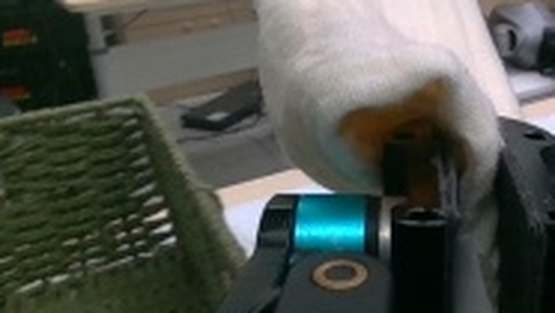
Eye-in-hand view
Figure out whether the spot at (93,129) or the spot at (49,55) is nearer the camera.
1: the spot at (93,129)
2: the spot at (49,55)
1
Does the spot at (502,19) appear deeper in the image than the spot at (228,67)?
1: Yes
2: No
1
Which has the lower depth value, the spot at (49,19) or the spot at (147,70)?
1: the spot at (147,70)
2: the spot at (49,19)
1
Check whether the distance from the camera to the spot at (517,25) is below 530 cm.
1: Yes
2: No
1
Give the 3D distance separating the spot at (49,55) and the spot at (517,25).
1: 379 cm
2: 189 cm
2
I'd like to know the distance between the spot at (49,19) and the spot at (502,19).
1: 116 cm
2: 181 cm
2
